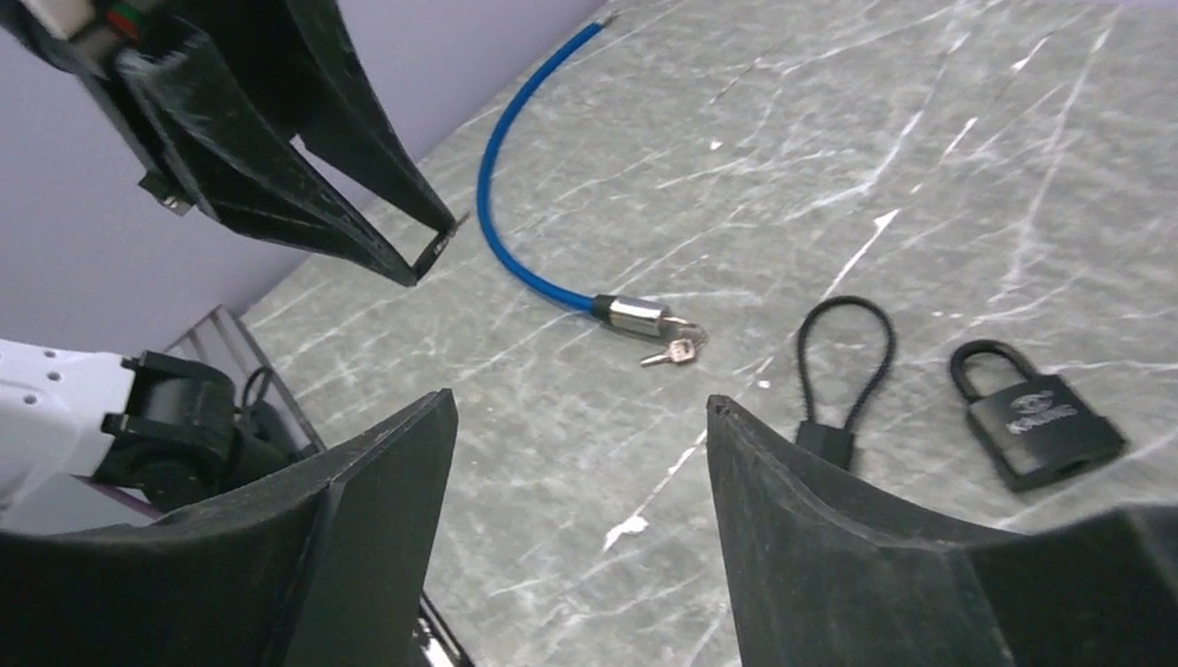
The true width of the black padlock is 0.057 metres.
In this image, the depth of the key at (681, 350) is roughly 0.442 metres.
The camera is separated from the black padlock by 0.309 metres.
